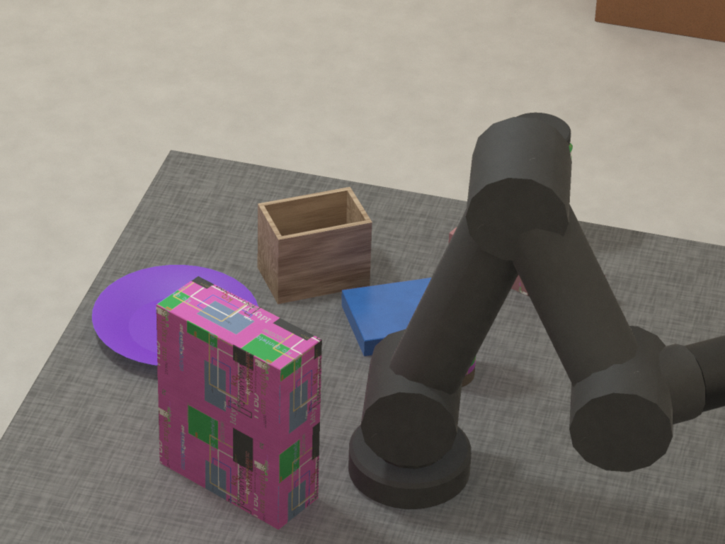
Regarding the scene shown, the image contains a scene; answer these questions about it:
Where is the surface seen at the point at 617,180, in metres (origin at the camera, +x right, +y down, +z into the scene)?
(0.441, -0.158, 4.577)

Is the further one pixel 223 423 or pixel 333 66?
pixel 333 66

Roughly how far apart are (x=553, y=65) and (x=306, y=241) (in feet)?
6.651

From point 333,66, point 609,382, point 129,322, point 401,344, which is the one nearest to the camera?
point 609,382

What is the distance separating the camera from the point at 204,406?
2.638m

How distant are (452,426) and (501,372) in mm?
256

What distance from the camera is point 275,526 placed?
2657mm

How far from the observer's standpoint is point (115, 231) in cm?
441.3

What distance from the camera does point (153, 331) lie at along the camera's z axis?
290.5 centimetres

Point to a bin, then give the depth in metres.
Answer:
(314,244), 2.927 metres

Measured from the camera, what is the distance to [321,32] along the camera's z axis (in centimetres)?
494.7

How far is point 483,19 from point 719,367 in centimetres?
255.7

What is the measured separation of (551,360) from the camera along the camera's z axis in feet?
9.483

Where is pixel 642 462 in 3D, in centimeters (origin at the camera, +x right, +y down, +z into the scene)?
(26.3, 17.9, 248.3)

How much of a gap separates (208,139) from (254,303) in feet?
5.734

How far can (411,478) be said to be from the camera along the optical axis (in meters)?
2.673

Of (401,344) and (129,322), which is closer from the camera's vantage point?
(401,344)

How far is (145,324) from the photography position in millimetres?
2916
